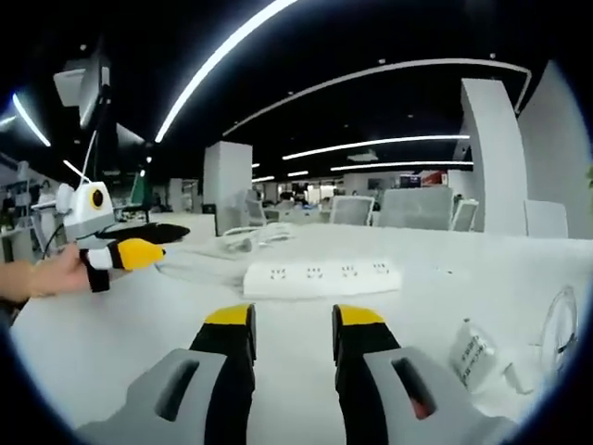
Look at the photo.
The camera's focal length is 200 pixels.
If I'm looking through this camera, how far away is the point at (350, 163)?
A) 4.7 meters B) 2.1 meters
A)
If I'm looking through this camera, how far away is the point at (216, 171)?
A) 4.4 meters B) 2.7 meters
A)
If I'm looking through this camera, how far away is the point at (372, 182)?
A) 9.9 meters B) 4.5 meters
B)
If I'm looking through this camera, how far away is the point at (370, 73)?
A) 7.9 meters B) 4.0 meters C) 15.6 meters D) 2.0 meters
D)
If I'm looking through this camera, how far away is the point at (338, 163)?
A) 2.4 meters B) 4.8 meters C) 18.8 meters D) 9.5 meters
B)
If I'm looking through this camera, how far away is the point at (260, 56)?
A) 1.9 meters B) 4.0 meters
A)
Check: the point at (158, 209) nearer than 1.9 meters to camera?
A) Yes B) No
B)
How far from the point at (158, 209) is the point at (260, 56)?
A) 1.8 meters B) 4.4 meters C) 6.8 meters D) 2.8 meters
B)
